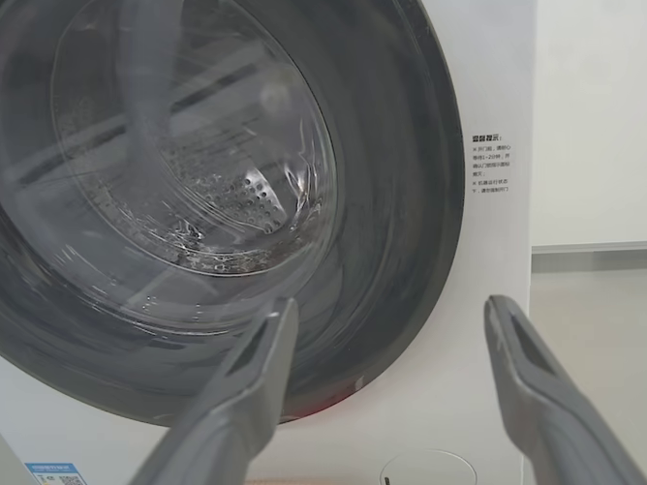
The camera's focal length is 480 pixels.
If you stretched a string from the spot at (110, 358) straight to the spot at (640, 28), how long would it be?
It's about 96.9 centimetres.
I'd like to know which is nearer the camera: the spot at (374, 474) or the spot at (587, 274).
I'd say the spot at (374, 474).
Looking at this photo, what's the depth of the spot at (579, 315)?
It's about 89.4 centimetres away.
What distance separates the spot at (612, 188) from the camera?
Looks like 92.8 centimetres.
camera to the spot at (110, 358) distance pls
The camera is 48.2 centimetres from the spot at (110, 358).
